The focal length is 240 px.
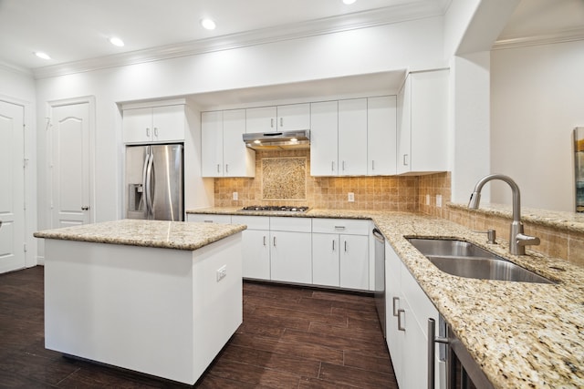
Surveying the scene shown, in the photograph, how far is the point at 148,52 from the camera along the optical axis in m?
3.06

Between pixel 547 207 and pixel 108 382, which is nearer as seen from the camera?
pixel 108 382

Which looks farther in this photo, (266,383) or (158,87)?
(158,87)

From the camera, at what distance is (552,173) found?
240 centimetres

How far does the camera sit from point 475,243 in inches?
55.3

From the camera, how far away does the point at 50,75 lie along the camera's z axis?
3.57m

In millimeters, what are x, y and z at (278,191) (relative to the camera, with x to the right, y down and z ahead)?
(-198, -41, 3516)

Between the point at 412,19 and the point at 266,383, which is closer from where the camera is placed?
the point at 266,383

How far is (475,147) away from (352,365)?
6.73 feet

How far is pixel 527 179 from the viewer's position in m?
2.44

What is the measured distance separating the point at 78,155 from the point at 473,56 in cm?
499

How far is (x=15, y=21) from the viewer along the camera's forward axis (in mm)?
2600

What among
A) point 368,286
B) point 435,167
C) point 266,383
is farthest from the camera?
point 368,286

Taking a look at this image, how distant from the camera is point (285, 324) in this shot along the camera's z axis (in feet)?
6.98

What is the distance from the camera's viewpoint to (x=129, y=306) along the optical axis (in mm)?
1500

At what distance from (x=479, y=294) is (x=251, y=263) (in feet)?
8.39

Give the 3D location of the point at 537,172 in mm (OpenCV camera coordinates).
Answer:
(2527, -226, 2426)

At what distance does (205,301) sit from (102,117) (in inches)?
133

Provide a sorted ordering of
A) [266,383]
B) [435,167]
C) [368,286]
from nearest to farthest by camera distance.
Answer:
1. [266,383]
2. [435,167]
3. [368,286]

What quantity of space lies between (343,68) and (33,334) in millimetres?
3750

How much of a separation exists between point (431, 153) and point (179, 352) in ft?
8.41

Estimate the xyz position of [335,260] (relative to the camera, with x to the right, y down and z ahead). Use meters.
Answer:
(0.50, 0.76, 2.73)

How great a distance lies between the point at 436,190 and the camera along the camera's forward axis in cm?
247
